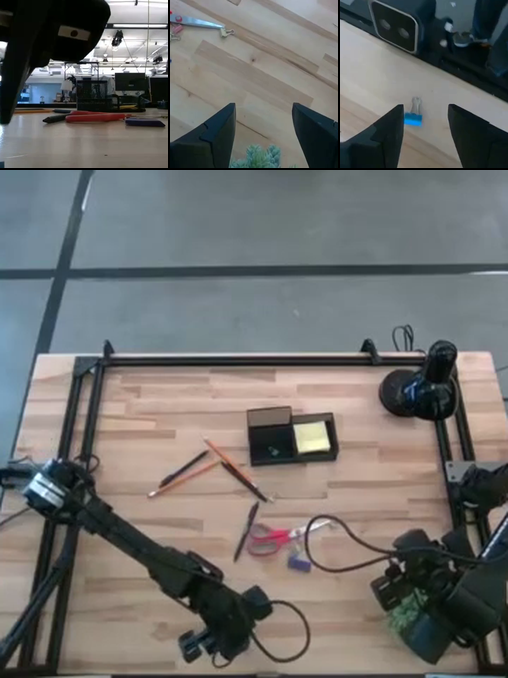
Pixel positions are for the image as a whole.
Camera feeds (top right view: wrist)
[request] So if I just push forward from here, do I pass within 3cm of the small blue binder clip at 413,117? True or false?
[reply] true
